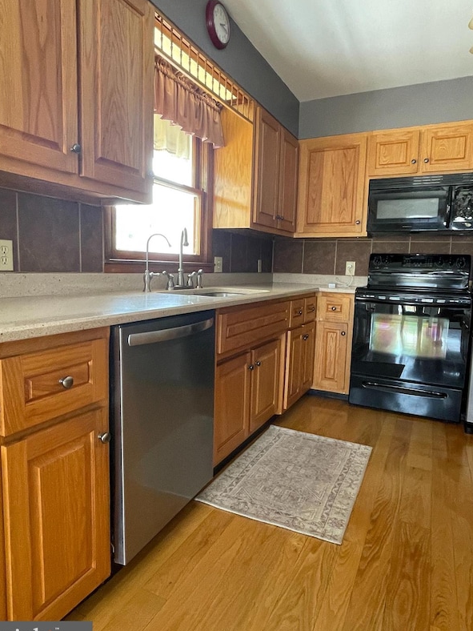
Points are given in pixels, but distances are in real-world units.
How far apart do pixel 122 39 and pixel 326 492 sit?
2.08 metres

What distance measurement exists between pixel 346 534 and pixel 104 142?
1762mm

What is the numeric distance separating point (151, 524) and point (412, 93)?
10.9 feet

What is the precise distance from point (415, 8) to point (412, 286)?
1.75 m

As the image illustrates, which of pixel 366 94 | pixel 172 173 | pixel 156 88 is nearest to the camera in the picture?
pixel 156 88

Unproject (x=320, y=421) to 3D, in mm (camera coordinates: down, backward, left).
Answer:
(731, -2708, -579)

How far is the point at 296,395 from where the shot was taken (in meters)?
2.89

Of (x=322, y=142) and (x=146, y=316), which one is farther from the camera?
(x=322, y=142)

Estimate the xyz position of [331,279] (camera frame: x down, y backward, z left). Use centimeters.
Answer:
(-33, -353, -86)

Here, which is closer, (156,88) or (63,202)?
(63,202)

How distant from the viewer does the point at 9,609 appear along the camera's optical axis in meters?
0.92

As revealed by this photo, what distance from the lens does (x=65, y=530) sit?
3.42 feet

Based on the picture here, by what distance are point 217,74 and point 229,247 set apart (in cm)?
120

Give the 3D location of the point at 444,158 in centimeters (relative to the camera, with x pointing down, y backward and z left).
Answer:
(-115, -287, -152)

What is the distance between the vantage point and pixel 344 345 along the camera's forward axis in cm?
307

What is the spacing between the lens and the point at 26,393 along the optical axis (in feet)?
3.00

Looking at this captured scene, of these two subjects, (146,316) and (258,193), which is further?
(258,193)

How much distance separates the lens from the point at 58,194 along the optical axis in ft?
5.22

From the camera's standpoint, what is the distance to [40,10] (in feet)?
3.82

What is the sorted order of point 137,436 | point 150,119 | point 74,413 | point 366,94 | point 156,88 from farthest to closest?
point 366,94 → point 156,88 → point 150,119 → point 137,436 → point 74,413

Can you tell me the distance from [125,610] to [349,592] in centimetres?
72

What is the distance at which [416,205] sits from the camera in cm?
292

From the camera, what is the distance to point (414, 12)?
83.5 inches
